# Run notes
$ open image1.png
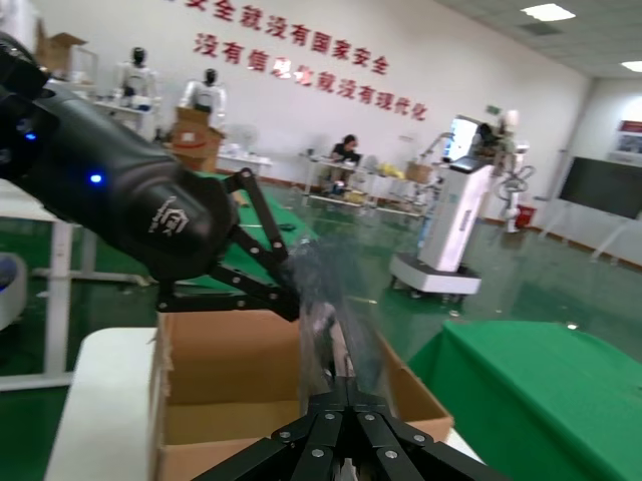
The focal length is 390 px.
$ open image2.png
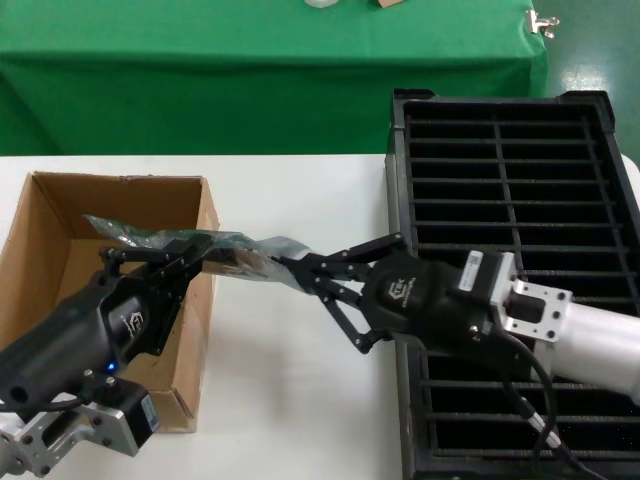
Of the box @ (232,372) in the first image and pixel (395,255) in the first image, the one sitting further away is pixel (395,255) in the first image.
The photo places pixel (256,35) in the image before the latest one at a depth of 17.8 ft.
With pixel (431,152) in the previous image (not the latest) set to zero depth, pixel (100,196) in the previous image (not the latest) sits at -21.3 ft.
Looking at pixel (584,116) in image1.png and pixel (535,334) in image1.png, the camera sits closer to pixel (535,334) in image1.png.
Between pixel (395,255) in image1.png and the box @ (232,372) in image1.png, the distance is 9.6 ft.
